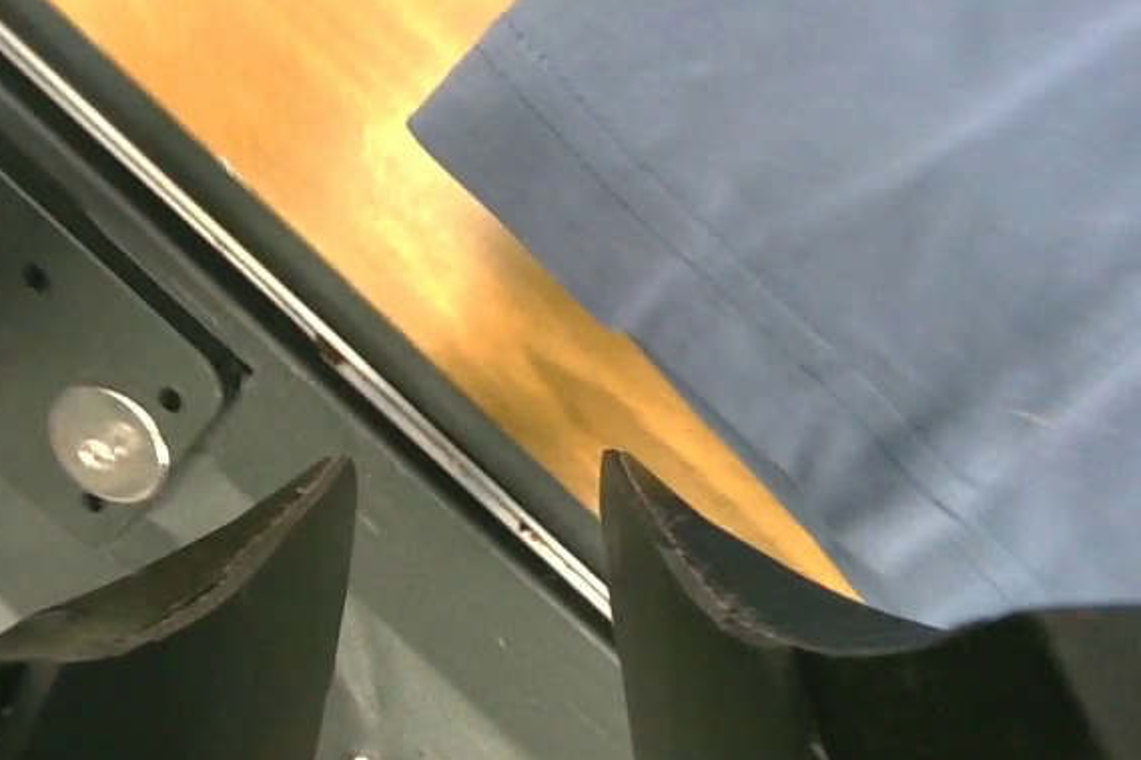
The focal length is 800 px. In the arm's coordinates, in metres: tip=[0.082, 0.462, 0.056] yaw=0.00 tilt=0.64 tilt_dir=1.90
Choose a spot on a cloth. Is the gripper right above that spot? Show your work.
Cloth: pixel (809, 133)
Spot straight below the gripper: (505, 429)
Error right in the picture ≈ 0.057 m
Error up in the picture ≈ 0.061 m
Picture right, in the arm's axes = (cos(yaw), sin(yaw)) = (cos(0.00), sin(0.00)) = (1.000, 0.000)
Picture up, in the arm's axes = (-sin(yaw), cos(yaw)) = (0.000, 1.000)
Move = error right × picture right + error up × picture up = 0.057 × (1.000, 0.000) + 0.061 × (0.000, 1.000) = (0.057, 0.061) m
Goal = tip + move = (0.082, 0.462) + (0.057, 0.061) = (0.139, 0.523) m
Distance to move = √(0.057² + 0.061²) = 0.083 m
Lined up (within 0.02 m)? 0.083 ≥ 0.02, so no
